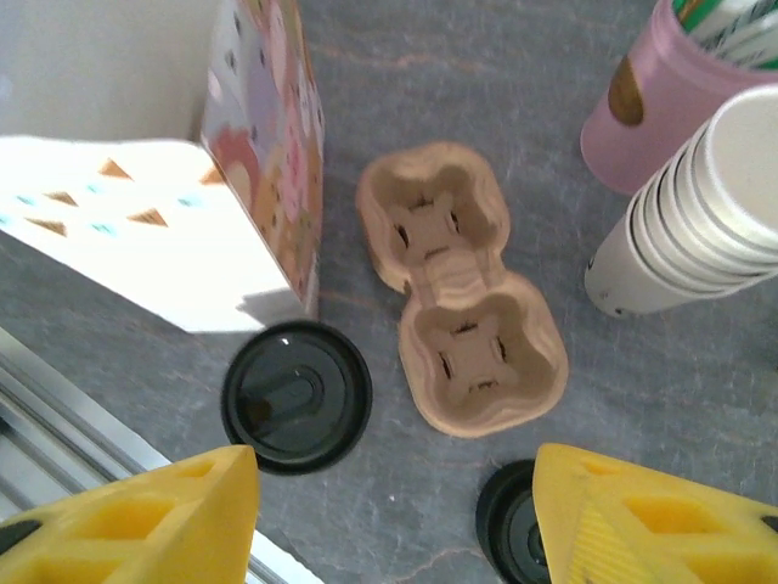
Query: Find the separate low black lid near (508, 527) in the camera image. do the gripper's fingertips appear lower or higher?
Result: higher
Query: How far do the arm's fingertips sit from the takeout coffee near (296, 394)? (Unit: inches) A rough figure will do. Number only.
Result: 7
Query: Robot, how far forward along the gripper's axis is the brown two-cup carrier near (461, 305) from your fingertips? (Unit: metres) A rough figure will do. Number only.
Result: 0.23
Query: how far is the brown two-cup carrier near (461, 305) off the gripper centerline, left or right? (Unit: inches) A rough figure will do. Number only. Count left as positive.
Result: -2
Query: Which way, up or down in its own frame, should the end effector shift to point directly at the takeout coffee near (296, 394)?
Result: down
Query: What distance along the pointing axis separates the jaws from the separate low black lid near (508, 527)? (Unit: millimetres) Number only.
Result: 143
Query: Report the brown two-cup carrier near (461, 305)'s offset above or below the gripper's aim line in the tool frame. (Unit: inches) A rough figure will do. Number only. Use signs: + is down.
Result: +3
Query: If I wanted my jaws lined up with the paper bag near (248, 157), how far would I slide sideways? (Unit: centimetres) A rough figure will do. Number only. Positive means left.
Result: +6
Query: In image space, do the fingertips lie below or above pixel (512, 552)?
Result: above
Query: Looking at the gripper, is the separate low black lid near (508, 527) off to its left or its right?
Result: right
